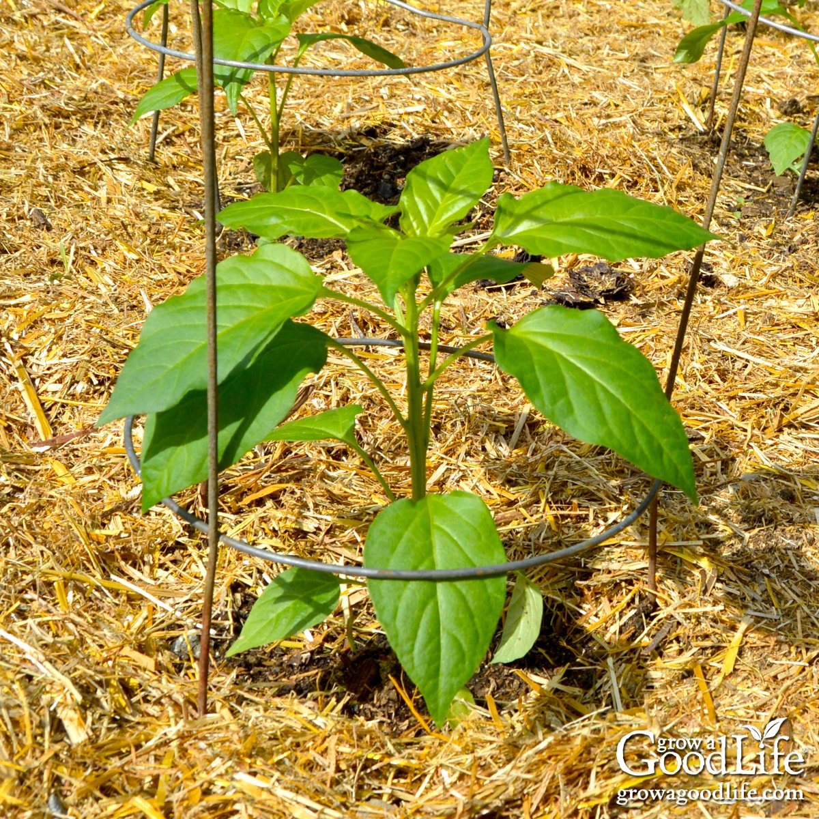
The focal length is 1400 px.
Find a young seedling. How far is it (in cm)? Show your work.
Pixel: (409, 291)
Opposite edges: (143, 503), (708, 237)
Span in pixels = sqrt((708 - 143)^2 + (503 - 237)^2) = 624 px
Physical span: about 31.9 cm
Distance = focal length * physical span / span in pixels = 1400 * 31.9 / 624 = 71.6 cm
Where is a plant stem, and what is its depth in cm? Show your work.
Pixel: (414, 398)
Opposite edges: (409, 282), (419, 499)
Span in pixels = sqrt((419 - 409)^2 + (499 - 282)^2) = 217 px
Physical span: about 11.8 cm
Distance = focal length * physical span / span in pixels = 1400 * 11.8 / 217 = 76.1 cm
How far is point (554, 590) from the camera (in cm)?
88.7
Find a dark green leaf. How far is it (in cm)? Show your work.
Pixel: (437, 607)
Opposite edges: (431, 495), (441, 724)
Span in pixels = sqrt((441 - 431)^2 + (724 - 495)^2) = 229 px
Physical span: about 11.5 cm
Distance = focal length * physical span / span in pixels = 1400 * 11.5 / 229 = 70.3 cm
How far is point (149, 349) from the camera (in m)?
0.703
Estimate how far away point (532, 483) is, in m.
0.969
